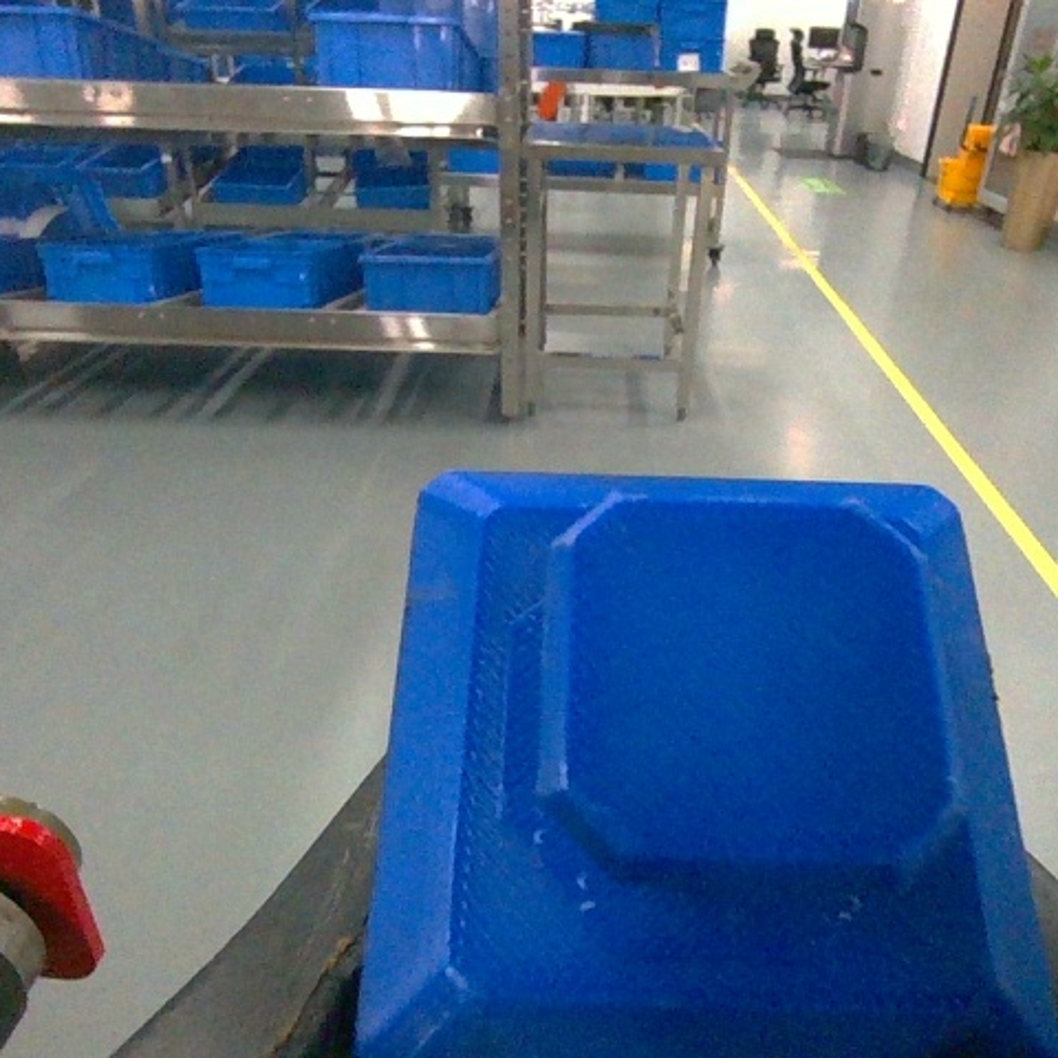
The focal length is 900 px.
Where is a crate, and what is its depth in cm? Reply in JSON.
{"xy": [364, 49], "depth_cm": 209.8}
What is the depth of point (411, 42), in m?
2.089
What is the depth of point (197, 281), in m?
2.699
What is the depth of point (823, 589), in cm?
6.7
